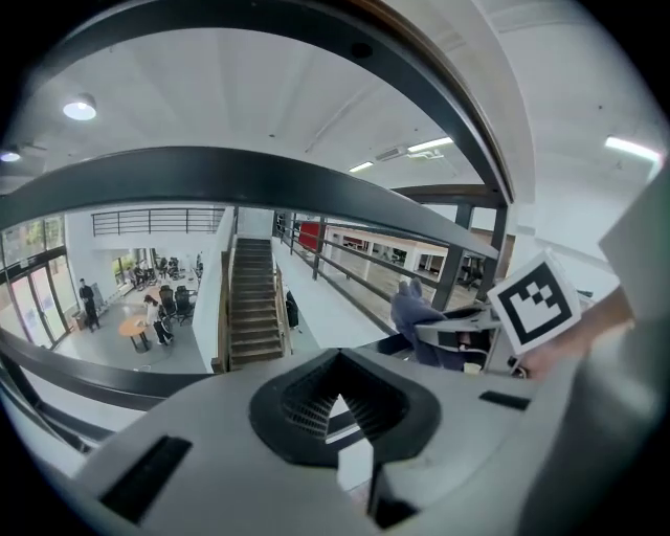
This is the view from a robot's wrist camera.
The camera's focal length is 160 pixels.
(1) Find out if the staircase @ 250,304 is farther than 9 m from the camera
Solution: no
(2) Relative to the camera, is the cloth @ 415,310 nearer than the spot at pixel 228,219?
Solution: yes
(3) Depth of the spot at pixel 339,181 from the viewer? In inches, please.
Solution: 6.3 in from the camera.
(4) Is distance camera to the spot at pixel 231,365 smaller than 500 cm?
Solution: yes
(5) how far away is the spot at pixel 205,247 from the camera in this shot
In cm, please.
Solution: The spot at pixel 205,247 sits about 455.0 cm away.
